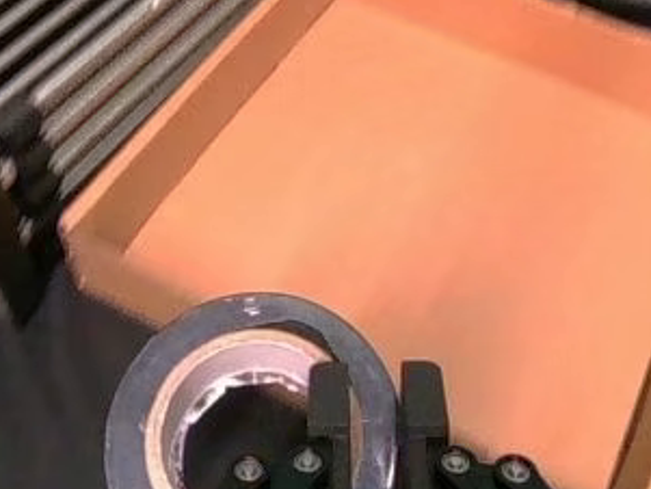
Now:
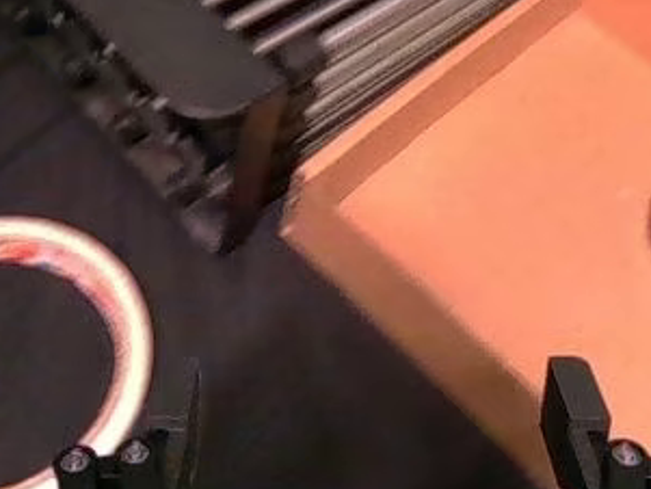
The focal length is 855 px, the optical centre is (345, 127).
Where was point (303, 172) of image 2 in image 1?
[63, 224]
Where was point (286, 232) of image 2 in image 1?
[82, 284]
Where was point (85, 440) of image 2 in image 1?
out of view
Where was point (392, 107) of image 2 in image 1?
[146, 137]
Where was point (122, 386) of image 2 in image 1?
out of view
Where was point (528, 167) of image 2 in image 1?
[313, 154]
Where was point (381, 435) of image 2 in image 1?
[204, 447]
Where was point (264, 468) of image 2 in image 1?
out of view
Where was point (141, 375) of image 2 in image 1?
out of view
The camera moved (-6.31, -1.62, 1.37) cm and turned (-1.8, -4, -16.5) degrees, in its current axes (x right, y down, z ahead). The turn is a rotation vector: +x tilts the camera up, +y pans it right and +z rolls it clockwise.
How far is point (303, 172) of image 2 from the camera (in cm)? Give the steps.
Match in image 1: (63, 224)
Lens distortion: small
With the camera's turn undone = (63, 224) rotated by (1.8, 4, 16.5) degrees = (116, 122)
Disparity in x = 116 - 303 = -187 px
Pixels from centre = 116 - 345 = -229 px
Depth = (focal length * move right - pixels from centre * move ahead) / disparity = (855 * (-6.31) - (-229) * 1.37) / (-187) = (-5395.05 - (-313.73)) / (-187) = -5081.32 / (-187) = 27.2 cm
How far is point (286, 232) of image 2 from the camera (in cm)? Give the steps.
Match in image 1: (82, 284)
Lens distortion: small
With the camera's turn undone = (82, 284) rotated by (1.8, 4, 16.5) degrees = (117, 183)
Disparity in x = 117 - 286 = -169 px
Pixels from centre = 117 - 345 = -228 px
Depth = (focal length * move right - pixels from centre * move ahead) / disparity = (855 * (-6.31) - (-228) * 1.37) / (-169) = (-5395.05 - (-312.36)) / (-169) = -5082.69 / (-169) = 30.1 cm
